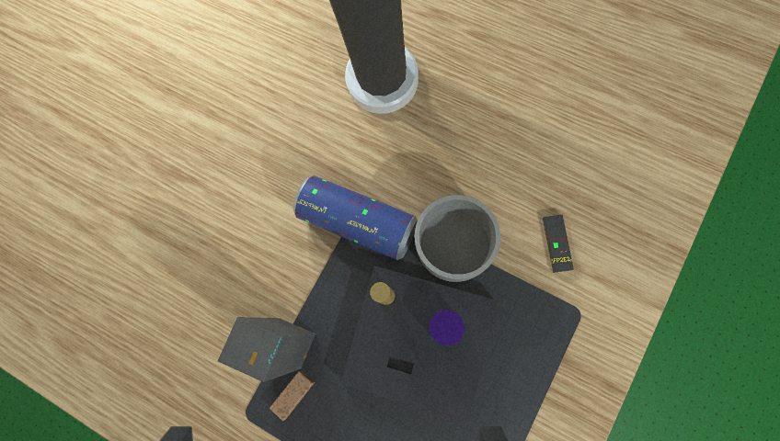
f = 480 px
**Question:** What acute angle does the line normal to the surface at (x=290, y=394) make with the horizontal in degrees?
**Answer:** 90

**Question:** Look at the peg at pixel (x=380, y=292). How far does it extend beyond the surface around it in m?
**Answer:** 0.066

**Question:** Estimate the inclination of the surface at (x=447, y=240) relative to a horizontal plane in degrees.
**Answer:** 0

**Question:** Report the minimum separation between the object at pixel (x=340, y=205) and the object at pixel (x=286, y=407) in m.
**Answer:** 0.154

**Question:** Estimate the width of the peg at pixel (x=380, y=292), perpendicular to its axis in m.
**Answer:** 0.019

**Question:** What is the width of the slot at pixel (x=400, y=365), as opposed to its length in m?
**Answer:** 0.012

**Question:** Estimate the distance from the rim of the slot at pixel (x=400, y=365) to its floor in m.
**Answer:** 0.014

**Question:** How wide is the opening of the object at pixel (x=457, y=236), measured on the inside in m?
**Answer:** 0.080

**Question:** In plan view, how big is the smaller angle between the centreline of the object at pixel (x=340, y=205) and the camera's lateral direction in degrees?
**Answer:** 23

